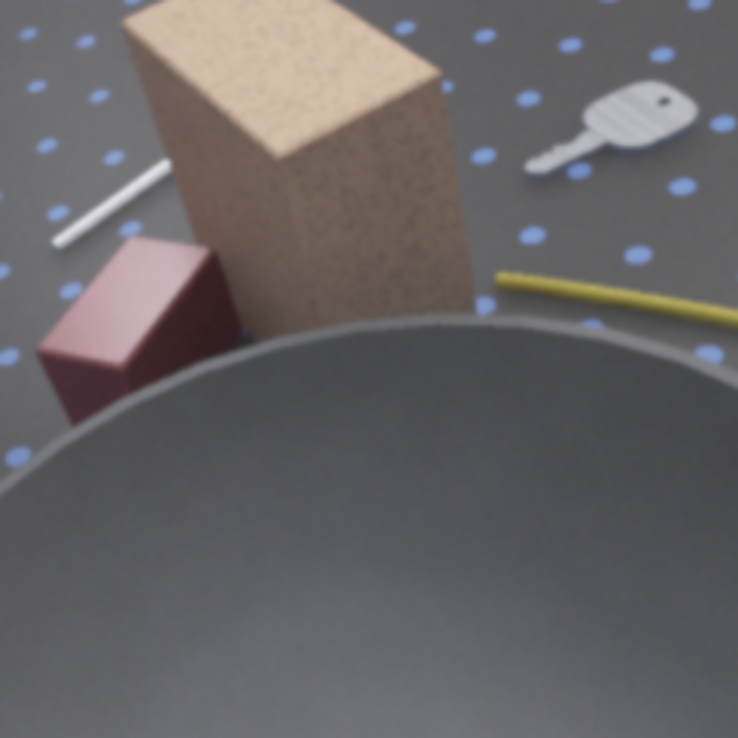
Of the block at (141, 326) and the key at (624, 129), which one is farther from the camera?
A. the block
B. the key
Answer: B. the key
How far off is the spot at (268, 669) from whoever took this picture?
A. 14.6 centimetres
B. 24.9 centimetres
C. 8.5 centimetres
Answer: B. 24.9 centimetres
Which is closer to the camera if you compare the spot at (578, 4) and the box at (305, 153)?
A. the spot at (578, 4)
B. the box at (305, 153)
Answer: B. the box at (305, 153)
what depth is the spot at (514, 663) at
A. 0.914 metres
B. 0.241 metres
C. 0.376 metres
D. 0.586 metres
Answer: B. 0.241 metres
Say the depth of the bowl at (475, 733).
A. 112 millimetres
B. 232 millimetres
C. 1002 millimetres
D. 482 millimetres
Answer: B. 232 millimetres
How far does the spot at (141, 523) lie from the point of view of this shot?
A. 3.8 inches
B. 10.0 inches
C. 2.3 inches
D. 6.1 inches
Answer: B. 10.0 inches
